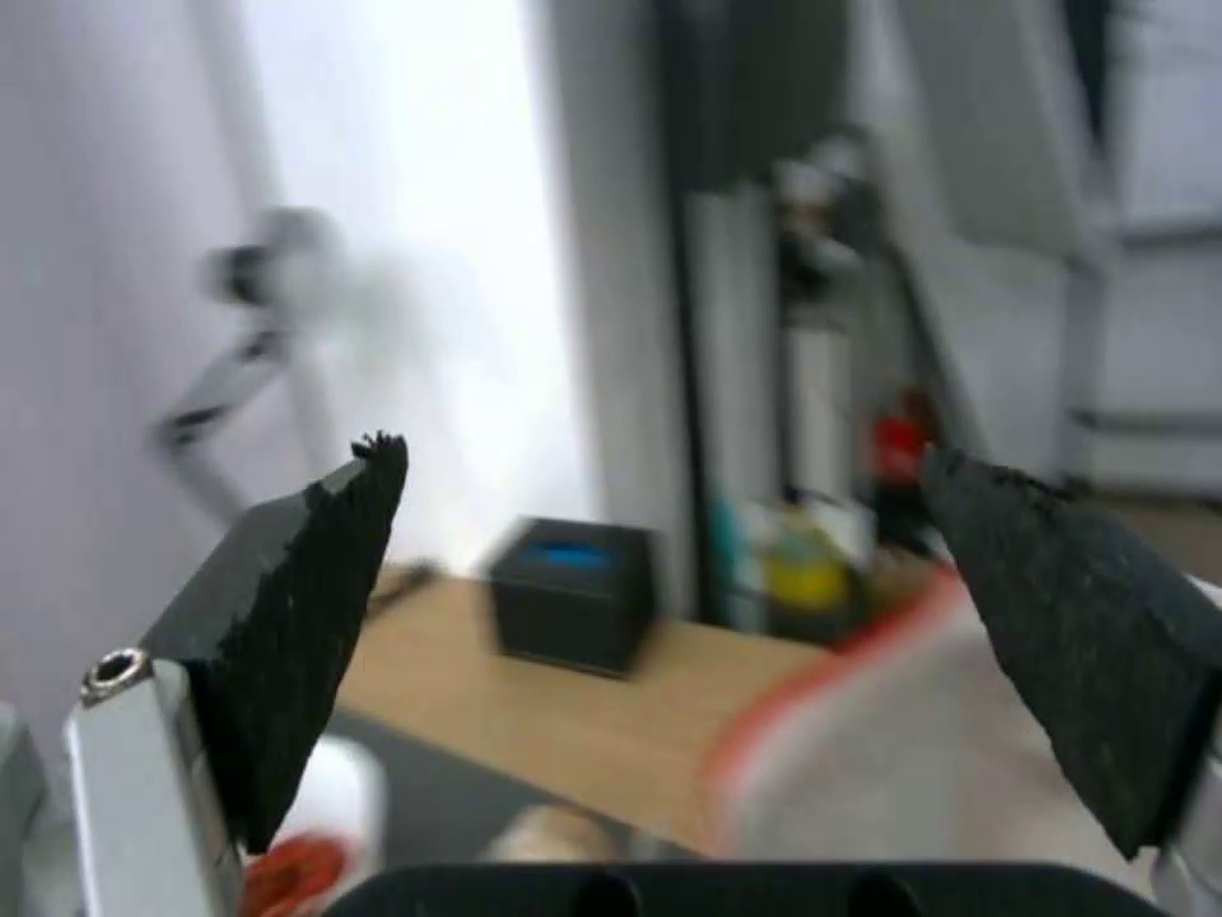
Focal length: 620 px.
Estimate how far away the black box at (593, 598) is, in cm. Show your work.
Real size ≈ 20.5 cm
Edges: (490, 588), (655, 604)
Size in pixels = √((655 - 490)² + (604 - 588)²) = 166 px
Distance = focal length × real size / size in pixels = 620 × 20.5 / 166 = 76.6 cm
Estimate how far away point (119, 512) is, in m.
1.094
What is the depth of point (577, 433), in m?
0.812
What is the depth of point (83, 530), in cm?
103.8
